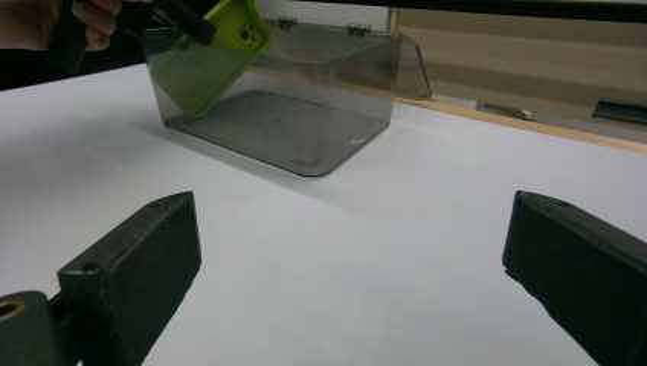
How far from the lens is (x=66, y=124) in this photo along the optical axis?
0.38 meters

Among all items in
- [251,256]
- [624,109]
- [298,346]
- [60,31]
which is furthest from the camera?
[624,109]

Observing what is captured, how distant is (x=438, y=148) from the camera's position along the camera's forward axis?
340 millimetres

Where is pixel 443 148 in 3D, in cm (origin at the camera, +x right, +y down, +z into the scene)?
(12.3, -3.5, 34.0)

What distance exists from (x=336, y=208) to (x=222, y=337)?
12.2cm

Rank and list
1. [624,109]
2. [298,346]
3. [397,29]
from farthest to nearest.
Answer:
[397,29], [624,109], [298,346]

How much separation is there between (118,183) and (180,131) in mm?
106

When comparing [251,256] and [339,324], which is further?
[251,256]

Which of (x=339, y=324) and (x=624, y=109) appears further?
(x=624, y=109)

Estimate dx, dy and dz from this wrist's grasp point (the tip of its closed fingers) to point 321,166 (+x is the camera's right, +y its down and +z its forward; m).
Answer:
(-0.010, -0.020, 0.172)

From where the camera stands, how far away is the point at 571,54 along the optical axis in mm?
1127

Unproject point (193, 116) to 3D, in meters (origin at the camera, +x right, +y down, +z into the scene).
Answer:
(-0.133, -0.067, 0.338)

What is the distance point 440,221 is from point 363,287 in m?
0.09

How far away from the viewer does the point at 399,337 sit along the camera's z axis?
0.16m

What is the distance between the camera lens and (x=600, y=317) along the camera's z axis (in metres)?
0.07

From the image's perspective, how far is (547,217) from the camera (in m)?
0.08

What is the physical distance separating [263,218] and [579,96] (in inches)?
54.41

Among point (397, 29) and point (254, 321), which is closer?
point (254, 321)

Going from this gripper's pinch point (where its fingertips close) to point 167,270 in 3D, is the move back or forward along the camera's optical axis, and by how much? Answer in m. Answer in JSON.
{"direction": "back", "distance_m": 0.037}

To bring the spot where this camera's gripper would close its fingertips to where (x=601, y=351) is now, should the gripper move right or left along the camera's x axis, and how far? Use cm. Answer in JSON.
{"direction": "right", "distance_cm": 4.7}

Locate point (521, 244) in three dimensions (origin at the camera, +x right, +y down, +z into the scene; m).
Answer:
(0.052, 0.016, 0.086)

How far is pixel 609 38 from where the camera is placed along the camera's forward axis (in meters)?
1.05

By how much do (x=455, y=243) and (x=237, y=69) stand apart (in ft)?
0.70

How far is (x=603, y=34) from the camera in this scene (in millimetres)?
1055

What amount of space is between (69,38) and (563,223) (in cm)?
37.8

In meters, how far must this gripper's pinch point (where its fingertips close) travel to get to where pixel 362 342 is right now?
0.09

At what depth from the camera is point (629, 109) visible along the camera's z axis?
111.6cm
